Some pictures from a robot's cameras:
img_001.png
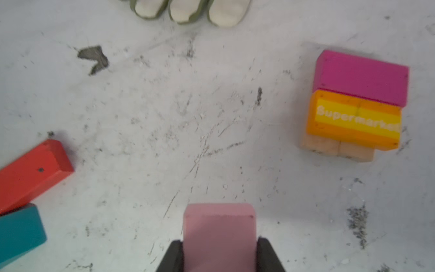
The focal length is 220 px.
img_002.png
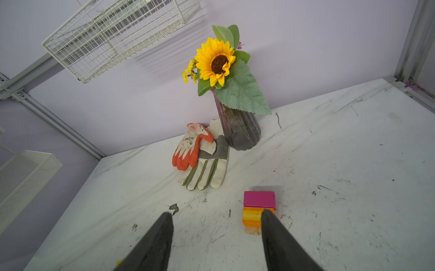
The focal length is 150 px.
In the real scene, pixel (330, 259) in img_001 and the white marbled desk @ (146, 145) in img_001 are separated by 16.2 cm, point to point.
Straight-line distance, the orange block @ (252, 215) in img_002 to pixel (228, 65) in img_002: 25.6 cm.
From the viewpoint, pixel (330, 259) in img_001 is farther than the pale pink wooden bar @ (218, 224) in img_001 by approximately 7.5 cm.
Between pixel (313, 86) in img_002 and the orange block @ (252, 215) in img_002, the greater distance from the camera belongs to pixel (313, 86) in img_002.
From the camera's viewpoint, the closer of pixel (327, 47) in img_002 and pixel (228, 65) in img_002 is pixel (228, 65) in img_002.
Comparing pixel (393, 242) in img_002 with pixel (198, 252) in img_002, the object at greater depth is pixel (198, 252) in img_002.
